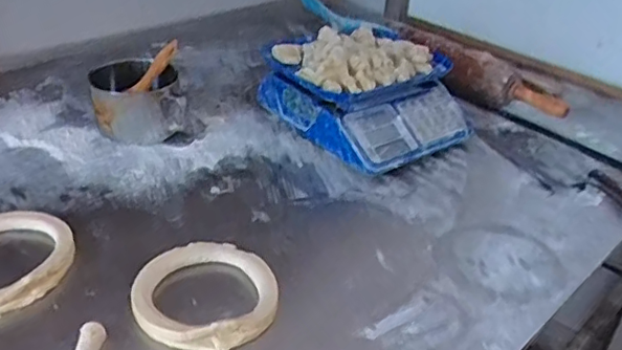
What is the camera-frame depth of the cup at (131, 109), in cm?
103.6
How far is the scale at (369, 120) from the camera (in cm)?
110.5
